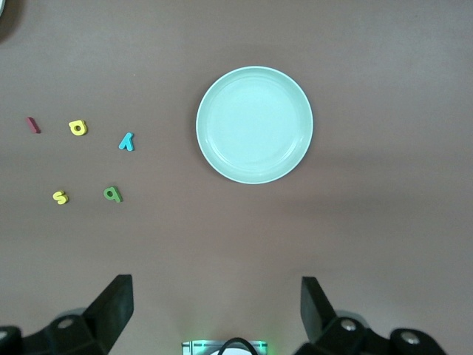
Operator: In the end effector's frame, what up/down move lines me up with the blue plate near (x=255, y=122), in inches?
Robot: 4.7 inches up
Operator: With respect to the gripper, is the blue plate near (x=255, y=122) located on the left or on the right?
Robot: right
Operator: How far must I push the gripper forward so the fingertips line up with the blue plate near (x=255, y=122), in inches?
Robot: roughly 14.0 inches
